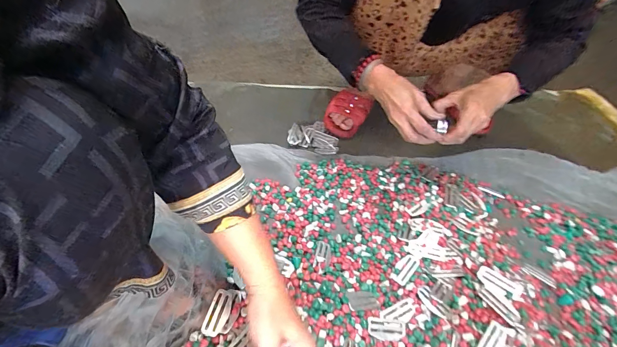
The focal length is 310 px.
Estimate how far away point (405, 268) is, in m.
0.526
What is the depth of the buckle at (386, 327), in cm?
45.8
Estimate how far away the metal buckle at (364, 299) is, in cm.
47.9
